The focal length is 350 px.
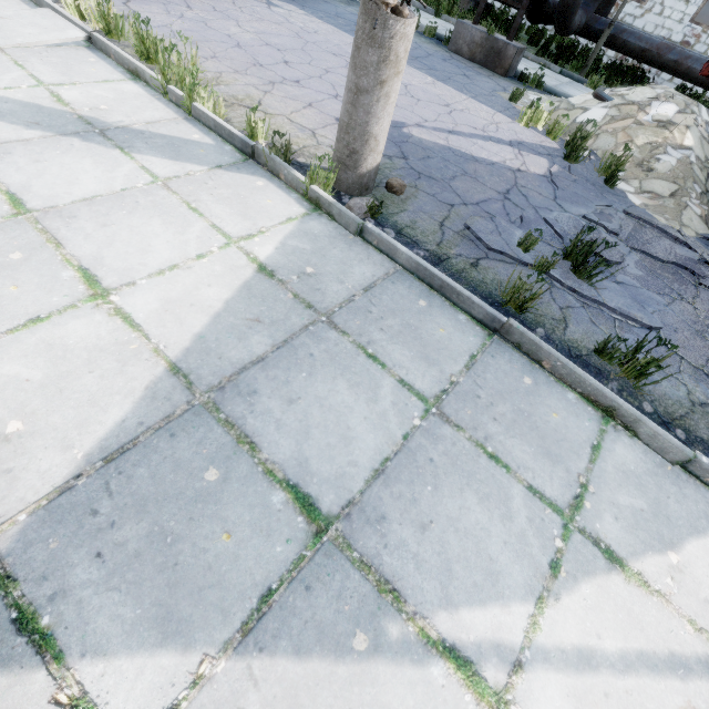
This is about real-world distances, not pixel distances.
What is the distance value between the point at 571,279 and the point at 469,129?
12.1 feet

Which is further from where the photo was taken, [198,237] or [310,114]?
[310,114]

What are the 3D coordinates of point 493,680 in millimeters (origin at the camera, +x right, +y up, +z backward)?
(600, -1407, -1529)

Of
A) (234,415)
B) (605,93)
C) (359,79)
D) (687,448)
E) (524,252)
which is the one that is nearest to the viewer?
(234,415)

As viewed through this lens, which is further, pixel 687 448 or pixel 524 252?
pixel 524 252

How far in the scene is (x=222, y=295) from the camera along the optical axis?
2488mm

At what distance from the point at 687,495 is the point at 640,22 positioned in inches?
768

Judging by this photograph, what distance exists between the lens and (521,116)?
673 cm

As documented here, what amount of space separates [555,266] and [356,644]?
12.2 feet

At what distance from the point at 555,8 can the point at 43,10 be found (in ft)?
43.9

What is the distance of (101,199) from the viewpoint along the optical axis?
280cm

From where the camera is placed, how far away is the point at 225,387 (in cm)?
207

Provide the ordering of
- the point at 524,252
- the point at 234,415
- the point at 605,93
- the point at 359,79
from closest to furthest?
the point at 234,415, the point at 359,79, the point at 524,252, the point at 605,93

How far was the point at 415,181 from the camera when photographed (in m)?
4.24

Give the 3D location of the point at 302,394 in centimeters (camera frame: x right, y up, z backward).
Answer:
(-31, -25, -216)

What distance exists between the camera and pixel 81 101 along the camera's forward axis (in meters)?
3.62

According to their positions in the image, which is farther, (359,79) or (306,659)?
(359,79)

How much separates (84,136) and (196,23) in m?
4.40

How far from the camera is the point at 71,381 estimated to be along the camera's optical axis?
1892 millimetres

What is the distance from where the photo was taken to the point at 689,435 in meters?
2.70

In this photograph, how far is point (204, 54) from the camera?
5.15 metres

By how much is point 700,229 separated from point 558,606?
621cm

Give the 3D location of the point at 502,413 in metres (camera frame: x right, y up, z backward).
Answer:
(1.01, -0.40, -2.42)
